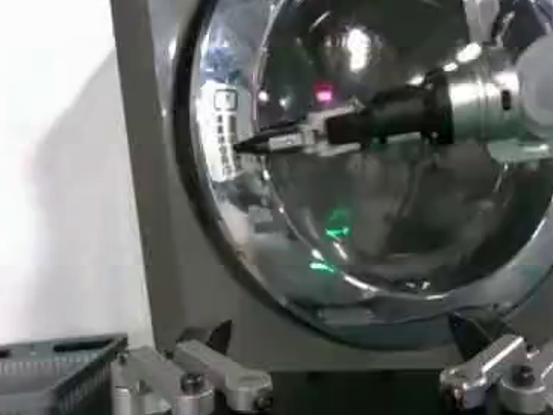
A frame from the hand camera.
Of the spot at (381, 111) and the spot at (270, 338), the more remote from the camera is the spot at (270, 338).
Along the camera's viewing axis, the spot at (121, 20) is 58.7 centimeters out.
Measured from the camera, the farther of the spot at (318, 208) and the spot at (547, 56) is the spot at (318, 208).
Looking through the camera, the spot at (326, 343) is about 59.1 centimeters away.
In the real scene, the spot at (547, 56) and the spot at (270, 338) are separated by 40.6 centimeters, point to point.
The spot at (181, 252) appears at a camera distance of 56.9 centimeters.
The spot at (381, 111) and the spot at (121, 20) are 33.0 centimeters apart.
In the real scene, the spot at (318, 208) and the spot at (326, 343) are separated by 16.1 centimeters, point to point.
